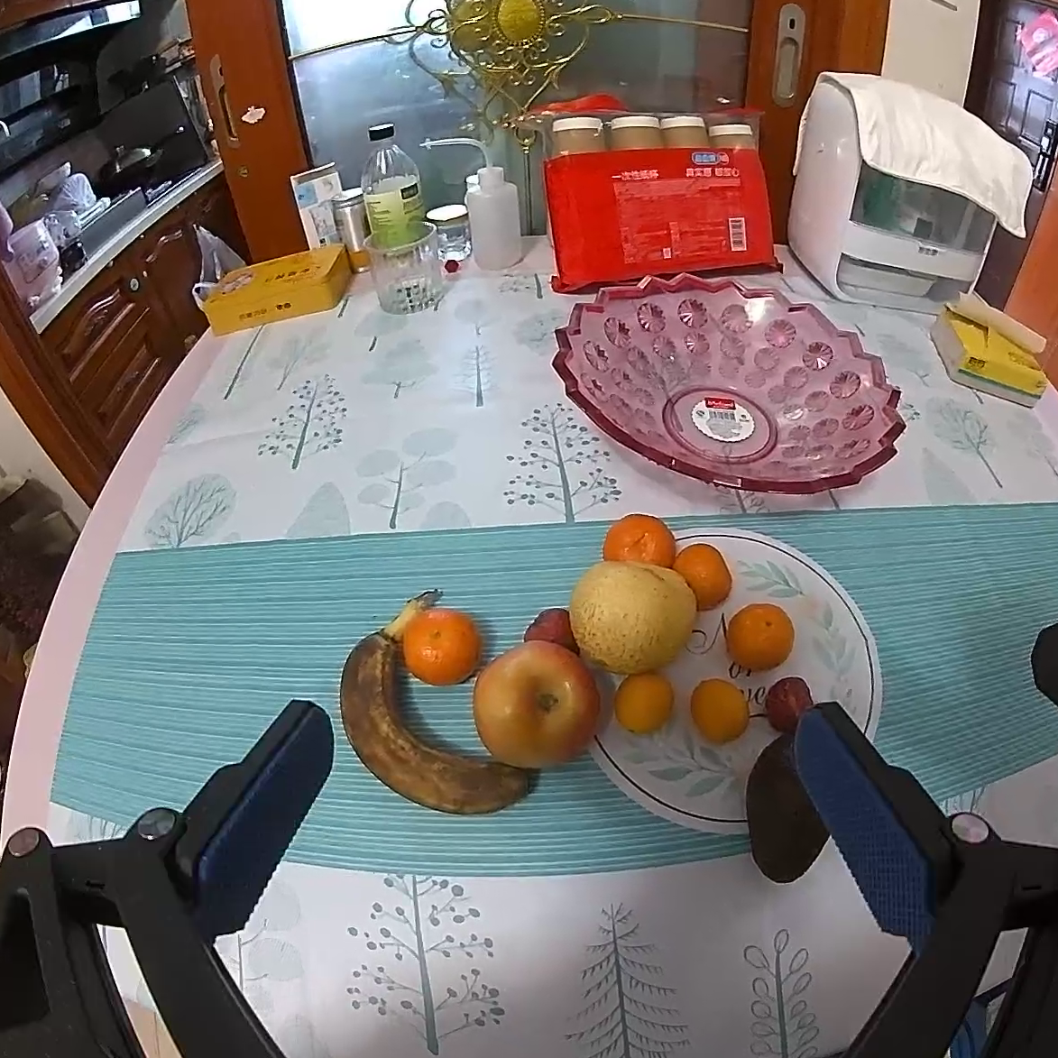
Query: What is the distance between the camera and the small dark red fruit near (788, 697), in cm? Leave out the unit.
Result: 27.8
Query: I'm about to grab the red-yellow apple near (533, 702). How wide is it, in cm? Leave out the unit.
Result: 6.3
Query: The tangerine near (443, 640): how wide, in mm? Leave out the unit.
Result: 44
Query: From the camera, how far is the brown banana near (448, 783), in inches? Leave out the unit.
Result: 10.2
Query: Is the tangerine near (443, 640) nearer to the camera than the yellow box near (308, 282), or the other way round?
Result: tangerine
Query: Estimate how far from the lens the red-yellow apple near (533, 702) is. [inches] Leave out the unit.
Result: 10.2
